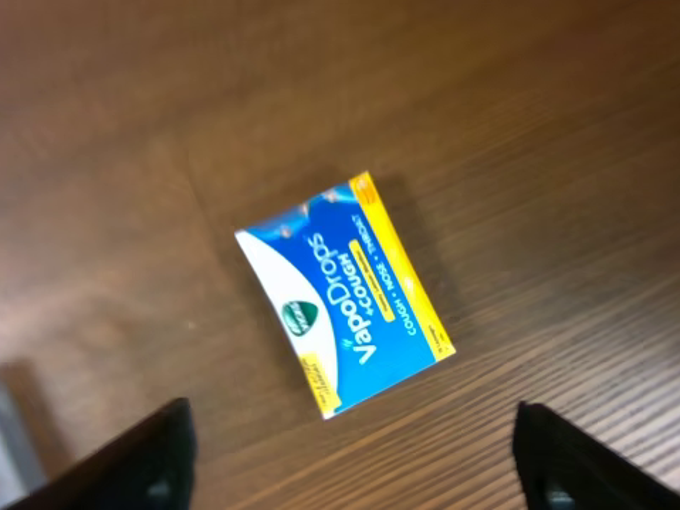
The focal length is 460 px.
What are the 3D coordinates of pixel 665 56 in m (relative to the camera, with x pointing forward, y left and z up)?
(0.295, -0.220, 0.134)

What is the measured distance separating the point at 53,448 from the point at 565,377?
31.1 centimetres

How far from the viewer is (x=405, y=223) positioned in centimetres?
28.7

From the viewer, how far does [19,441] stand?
0.913ft

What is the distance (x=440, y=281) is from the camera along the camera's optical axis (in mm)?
284

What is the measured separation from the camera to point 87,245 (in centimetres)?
28.7

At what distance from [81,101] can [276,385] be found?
213 mm

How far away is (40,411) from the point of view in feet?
0.92

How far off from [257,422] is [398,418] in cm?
8.4

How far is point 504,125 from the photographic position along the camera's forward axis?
29.1 centimetres

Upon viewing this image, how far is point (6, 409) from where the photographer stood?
0.28m

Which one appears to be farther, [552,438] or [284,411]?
[284,411]

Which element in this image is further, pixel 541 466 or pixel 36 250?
pixel 36 250

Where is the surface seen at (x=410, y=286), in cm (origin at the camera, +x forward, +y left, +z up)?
(25.2, -4.0, -1.7)

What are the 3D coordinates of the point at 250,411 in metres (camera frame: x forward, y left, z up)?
(0.279, 0.053, -0.093)

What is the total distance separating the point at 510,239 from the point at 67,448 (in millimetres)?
295

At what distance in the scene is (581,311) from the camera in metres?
0.28

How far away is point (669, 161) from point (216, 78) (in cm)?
29.9

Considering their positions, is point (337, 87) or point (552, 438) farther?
point (337, 87)

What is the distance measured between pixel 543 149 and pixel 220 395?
25.3 centimetres

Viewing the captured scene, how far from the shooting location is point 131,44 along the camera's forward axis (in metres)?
0.30
